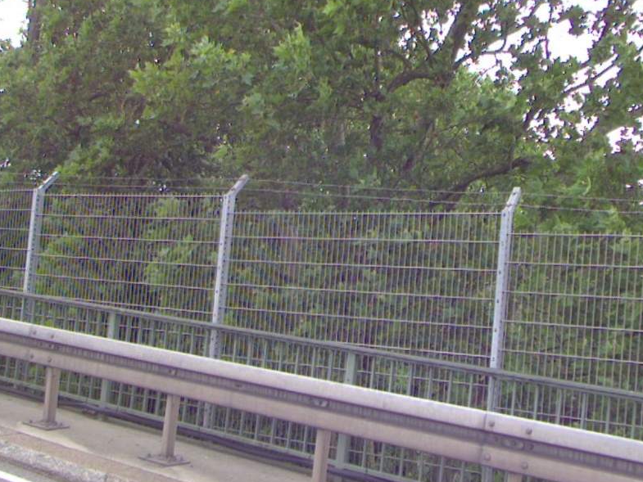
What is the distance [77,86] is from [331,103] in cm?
608

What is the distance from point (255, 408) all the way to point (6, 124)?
8.80 metres

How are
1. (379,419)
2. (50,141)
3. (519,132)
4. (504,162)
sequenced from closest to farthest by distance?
(379,419), (519,132), (504,162), (50,141)

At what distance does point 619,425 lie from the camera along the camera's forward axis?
6184 millimetres

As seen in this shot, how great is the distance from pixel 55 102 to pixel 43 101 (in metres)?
1.08

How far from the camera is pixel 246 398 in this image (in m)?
5.52

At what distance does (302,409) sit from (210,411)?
1.82 meters

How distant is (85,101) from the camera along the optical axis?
12021 millimetres

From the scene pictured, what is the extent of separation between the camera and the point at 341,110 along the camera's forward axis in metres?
7.75

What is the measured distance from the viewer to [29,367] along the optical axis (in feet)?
25.8

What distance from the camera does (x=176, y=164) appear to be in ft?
61.7

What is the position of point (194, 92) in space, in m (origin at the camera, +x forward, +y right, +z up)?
(9.23, -1.44, 1.60)

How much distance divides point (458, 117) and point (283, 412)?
3073mm

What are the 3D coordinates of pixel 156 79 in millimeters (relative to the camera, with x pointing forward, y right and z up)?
(8302, -1678, 1571)

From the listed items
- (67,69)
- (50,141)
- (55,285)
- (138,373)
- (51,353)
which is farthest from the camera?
(50,141)

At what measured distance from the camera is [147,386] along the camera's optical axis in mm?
5993

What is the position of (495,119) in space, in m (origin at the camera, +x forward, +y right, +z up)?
(7.07, 1.50, 1.01)

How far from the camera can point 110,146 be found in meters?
11.3

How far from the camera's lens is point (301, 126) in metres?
8.05

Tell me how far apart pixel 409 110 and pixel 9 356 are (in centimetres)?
402

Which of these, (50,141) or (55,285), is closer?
(55,285)

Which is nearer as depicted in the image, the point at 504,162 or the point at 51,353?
the point at 51,353

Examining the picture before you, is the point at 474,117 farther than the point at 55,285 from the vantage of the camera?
No
